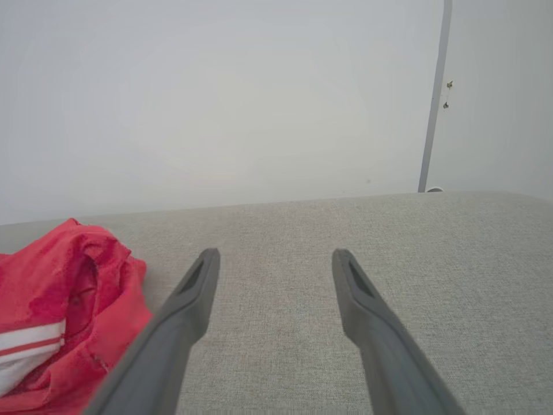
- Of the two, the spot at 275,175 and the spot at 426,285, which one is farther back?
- the spot at 275,175
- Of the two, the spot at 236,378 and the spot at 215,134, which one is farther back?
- the spot at 215,134
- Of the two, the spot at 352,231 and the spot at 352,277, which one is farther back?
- the spot at 352,231
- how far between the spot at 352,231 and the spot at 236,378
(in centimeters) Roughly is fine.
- 20 cm
